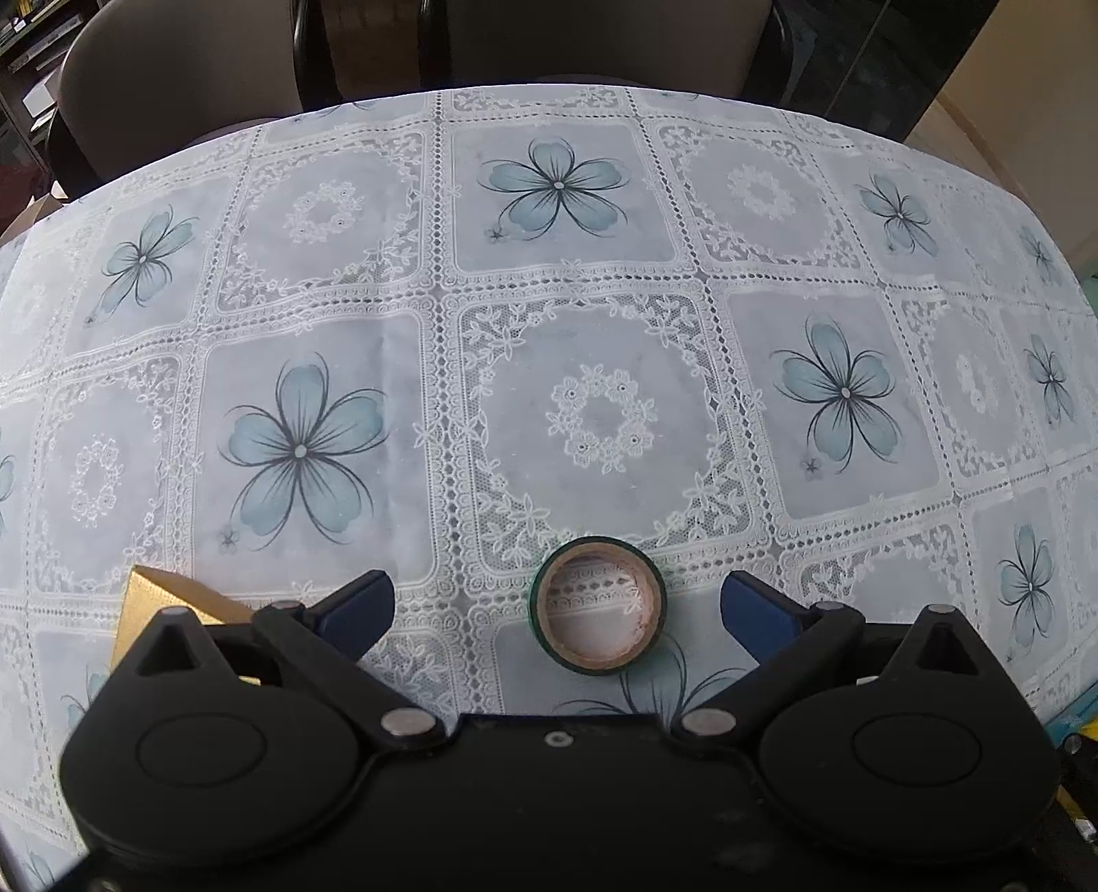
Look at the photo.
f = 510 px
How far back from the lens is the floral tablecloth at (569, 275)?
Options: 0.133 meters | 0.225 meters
0.225 meters
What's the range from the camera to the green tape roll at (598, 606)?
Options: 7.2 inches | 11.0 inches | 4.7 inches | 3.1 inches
7.2 inches
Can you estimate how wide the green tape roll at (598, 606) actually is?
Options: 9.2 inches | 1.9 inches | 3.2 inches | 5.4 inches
1.9 inches
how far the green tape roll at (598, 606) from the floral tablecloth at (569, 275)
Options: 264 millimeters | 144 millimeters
144 millimeters
